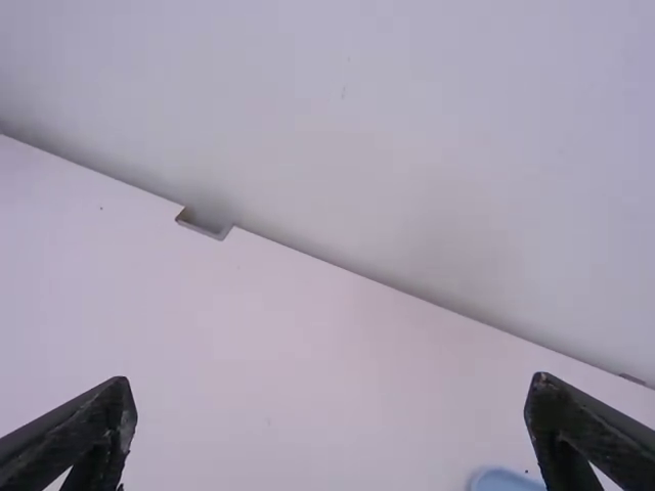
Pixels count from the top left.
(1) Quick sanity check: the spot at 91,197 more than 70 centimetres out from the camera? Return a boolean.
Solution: False
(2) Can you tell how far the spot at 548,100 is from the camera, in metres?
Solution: 0.334
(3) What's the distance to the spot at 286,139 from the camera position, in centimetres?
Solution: 42.7
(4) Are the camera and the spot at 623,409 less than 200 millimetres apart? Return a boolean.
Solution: False
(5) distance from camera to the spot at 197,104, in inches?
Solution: 16.9
